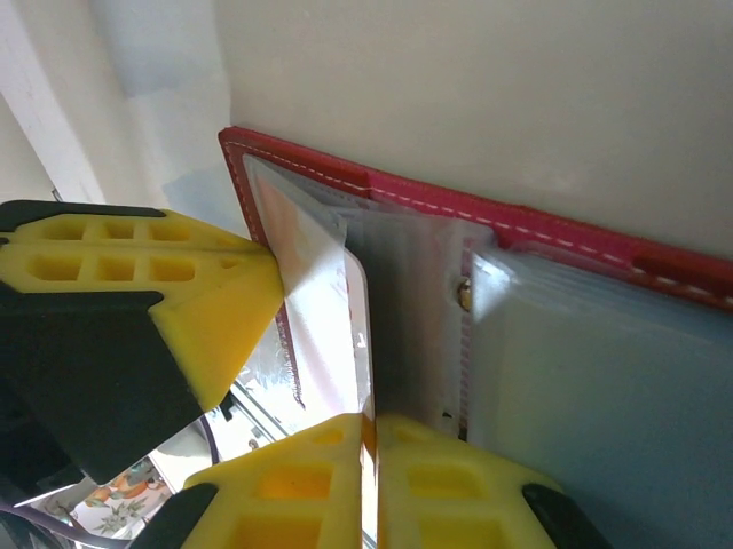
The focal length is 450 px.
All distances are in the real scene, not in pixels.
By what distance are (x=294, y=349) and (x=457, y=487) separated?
0.083 metres

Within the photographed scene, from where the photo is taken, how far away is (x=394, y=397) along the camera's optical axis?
10.1cm

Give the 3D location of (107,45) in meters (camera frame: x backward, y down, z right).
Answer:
(-0.152, -0.078, -0.088)

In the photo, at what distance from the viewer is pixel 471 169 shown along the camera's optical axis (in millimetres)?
64

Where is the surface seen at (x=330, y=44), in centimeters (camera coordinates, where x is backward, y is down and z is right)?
(-7.2, -3.7, -0.5)

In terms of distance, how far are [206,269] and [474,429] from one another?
7.1 cm

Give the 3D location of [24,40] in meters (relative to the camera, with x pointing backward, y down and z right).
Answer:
(-0.248, -0.130, -0.189)

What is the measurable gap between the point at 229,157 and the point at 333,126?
0.045 metres

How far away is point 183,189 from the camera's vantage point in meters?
0.166

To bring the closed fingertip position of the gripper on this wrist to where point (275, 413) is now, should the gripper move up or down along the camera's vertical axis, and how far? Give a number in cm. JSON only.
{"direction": "down", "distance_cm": 3.6}

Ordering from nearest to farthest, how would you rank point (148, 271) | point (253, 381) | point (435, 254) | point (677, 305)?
1. point (677, 305)
2. point (435, 254)
3. point (148, 271)
4. point (253, 381)

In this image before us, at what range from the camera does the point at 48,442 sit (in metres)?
0.108

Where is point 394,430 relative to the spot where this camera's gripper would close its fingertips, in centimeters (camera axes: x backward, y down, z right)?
(1.3, -0.5, 0.4)

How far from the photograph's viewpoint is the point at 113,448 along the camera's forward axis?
0.106m

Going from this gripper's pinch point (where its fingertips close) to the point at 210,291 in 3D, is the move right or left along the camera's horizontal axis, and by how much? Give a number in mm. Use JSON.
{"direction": "left", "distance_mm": 37}

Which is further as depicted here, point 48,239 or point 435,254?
point 48,239

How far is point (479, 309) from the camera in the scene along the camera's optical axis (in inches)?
2.61

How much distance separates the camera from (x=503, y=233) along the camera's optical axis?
0.063m

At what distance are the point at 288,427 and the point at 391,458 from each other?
156 mm

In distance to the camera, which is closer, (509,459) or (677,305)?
(677,305)

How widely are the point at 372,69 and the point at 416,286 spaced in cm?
3.6

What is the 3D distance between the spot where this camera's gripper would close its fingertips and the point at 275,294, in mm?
48

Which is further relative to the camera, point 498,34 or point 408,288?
point 408,288

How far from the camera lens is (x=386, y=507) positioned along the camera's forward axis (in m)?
0.058

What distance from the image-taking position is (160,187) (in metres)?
0.186

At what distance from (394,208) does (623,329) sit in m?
0.040

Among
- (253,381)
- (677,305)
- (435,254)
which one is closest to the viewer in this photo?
(677,305)
